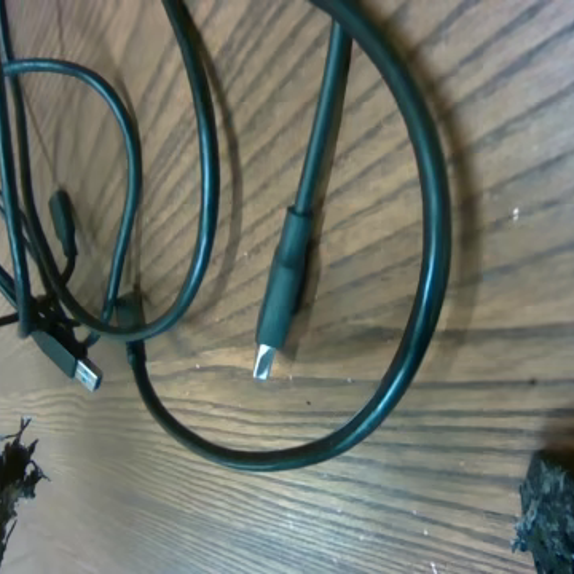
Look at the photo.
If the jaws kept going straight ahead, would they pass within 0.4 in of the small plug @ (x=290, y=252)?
No
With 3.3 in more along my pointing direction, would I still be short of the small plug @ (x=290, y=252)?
No
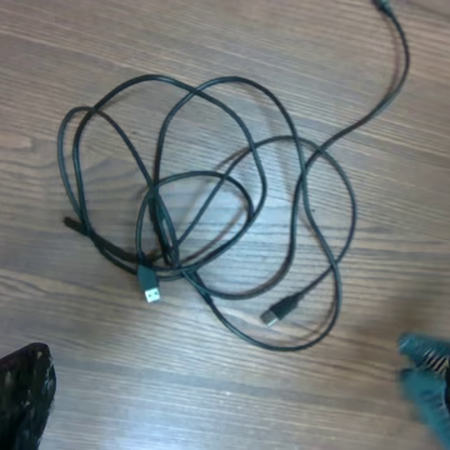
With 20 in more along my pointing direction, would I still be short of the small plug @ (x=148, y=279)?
No
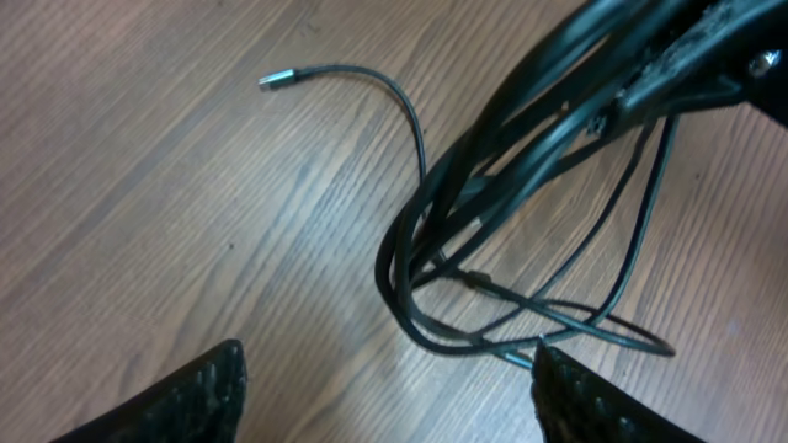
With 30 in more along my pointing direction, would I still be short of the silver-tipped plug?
No
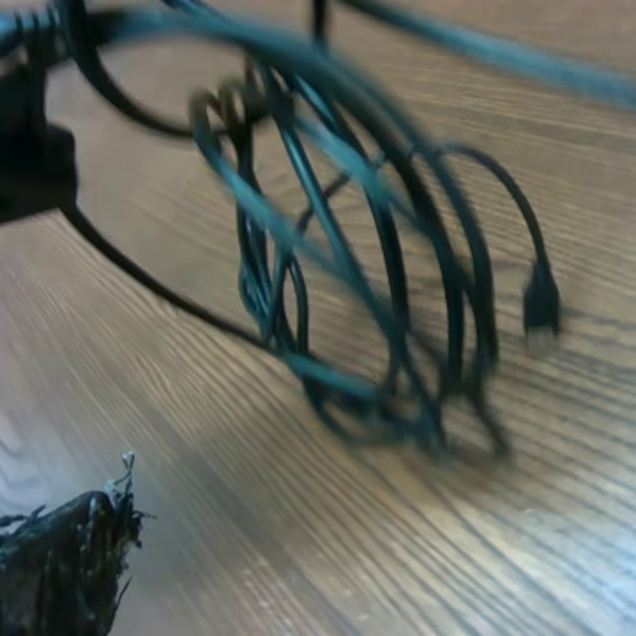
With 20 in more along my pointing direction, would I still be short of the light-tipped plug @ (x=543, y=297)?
No
